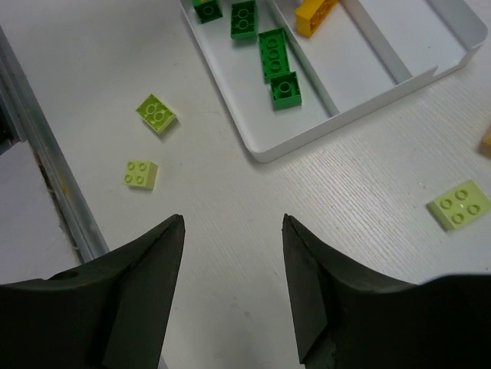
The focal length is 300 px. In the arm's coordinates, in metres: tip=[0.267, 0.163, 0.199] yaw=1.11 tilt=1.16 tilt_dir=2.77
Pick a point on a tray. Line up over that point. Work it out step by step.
Tray: pixel (376, 50)
Going straight down, the gripper lands at: (275, 248)
Offset right in the picture ~ 0.123 m
Offset up in the picture ~ 0.223 m
Picture right, in the arm's axes = (cos(yaw), sin(yaw)) = (cos(1.11), sin(1.11)) = (0.445, 0.896)
Picture up, in the arm's axes = (-sin(yaw), cos(yaw)) = (-0.896, 0.445)
Move = offset right * picture right + offset up * picture up = 0.123 * (0.445, 0.896) + 0.223 * (-0.896, 0.445) = (-0.145, 0.209) m
Target = tip + move = (0.267, 0.163) + (-0.145, 0.209) = (0.122, 0.372) m
Length of the move = sqrt((-0.145)**2 + 0.209**2) = 0.254 m
Lined up before the move (within 0.02 m)? 0.254 >= 0.02, so no
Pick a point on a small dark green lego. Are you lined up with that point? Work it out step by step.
Small dark green lego: pixel (285, 88)
Going straight down, the gripper lands at: (275, 248)
Offset right in the picture ~ 0.018 m
Offset up in the picture ~ 0.180 m
Picture right, in the arm's axes = (cos(yaw), sin(yaw)) = (cos(1.11), sin(1.11)) = (0.445, 0.896)
Picture up, in the arm's axes = (-sin(yaw), cos(yaw)) = (-0.896, 0.445)
Move = offset right * picture right + offset up * picture up = 0.018 * (0.445, 0.896) + 0.180 * (-0.896, 0.445) = (-0.153, 0.096) m
Target = tip + move = (0.267, 0.163) + (-0.153, 0.096) = (0.114, 0.259) m
Length of the move = sqrt((-0.153)**2 + 0.096**2) = 0.181 m
Lined up (within 0.02 m)? 0.181 >= 0.02, so no
